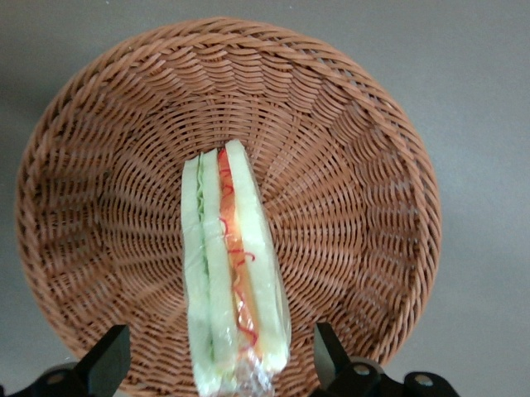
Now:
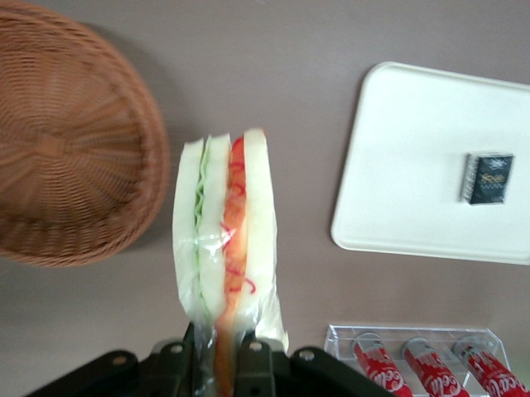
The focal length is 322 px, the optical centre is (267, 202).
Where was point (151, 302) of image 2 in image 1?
out of view
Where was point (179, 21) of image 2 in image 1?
[486, 133]
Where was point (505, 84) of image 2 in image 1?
out of view
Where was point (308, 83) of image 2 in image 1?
out of view
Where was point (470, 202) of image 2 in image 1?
out of view
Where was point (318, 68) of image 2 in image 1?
out of view
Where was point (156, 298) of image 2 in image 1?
out of view
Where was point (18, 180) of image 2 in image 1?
[159, 259]
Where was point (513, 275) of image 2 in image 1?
out of view
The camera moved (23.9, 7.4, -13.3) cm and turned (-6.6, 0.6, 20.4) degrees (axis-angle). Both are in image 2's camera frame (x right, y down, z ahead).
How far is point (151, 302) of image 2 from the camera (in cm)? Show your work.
In image 1: out of view, so can't triangulate
Depth ≈ 50.0 cm
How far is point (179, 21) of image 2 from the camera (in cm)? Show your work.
In image 1: (486, 133)
Lens distortion: small
Without the rotation = (486, 133) rotated by (6.6, -0.6, -20.4) degrees = (445, 19)
Parallax in x = 445 − 179 = 266 px
Pixels from centre = 445 − 267 = 178 px
Depth = (focal length × move right − pixels from centre × move ahead) / parallax = (322 × 23.9 − 178 × (-13.3)) / 266 = (7695.8 − (-2367.4)) / 266 = 10063.2 / 266 = 37.8 cm
